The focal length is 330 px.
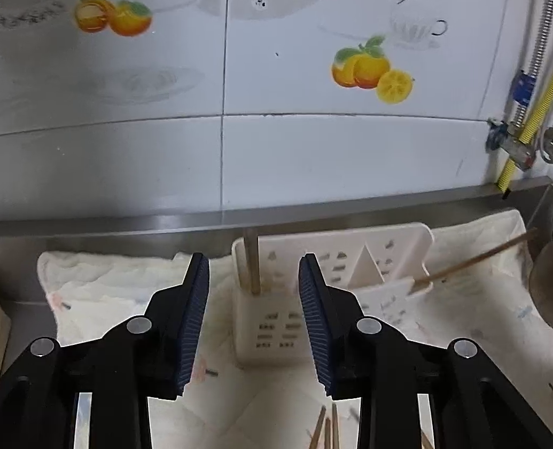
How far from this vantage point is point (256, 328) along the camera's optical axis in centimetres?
27.4

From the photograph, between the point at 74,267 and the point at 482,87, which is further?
the point at 482,87

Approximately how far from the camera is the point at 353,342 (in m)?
0.082

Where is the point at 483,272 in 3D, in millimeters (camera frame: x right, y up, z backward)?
(343, -89, -466)

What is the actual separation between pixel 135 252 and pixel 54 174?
4.63 inches

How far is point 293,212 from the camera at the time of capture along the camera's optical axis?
0.366 m

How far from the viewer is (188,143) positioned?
0.959 feet

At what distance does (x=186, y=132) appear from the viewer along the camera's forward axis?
28.4 centimetres

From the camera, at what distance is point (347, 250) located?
0.314 metres

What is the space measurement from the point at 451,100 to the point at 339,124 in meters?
0.154

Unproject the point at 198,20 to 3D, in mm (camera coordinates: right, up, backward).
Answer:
(-61, 161, -219)

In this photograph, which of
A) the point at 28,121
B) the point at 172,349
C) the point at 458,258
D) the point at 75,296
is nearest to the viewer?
the point at 172,349

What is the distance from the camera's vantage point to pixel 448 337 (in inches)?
14.79

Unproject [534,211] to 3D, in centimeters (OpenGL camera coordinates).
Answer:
(54.5, 0.4, -53.7)

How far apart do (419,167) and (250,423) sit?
1.168ft

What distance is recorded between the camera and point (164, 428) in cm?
26.4

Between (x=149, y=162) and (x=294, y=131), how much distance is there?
14.5 centimetres

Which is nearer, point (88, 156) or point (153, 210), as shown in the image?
point (88, 156)

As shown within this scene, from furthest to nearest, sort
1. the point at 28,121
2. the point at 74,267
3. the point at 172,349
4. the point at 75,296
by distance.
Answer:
the point at 75,296 > the point at 74,267 > the point at 28,121 > the point at 172,349

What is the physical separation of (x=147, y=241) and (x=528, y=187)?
621 millimetres

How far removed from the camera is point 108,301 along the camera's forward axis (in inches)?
13.05

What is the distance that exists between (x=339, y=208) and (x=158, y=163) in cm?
20.8

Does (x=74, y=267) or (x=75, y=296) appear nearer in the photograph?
(x=74, y=267)
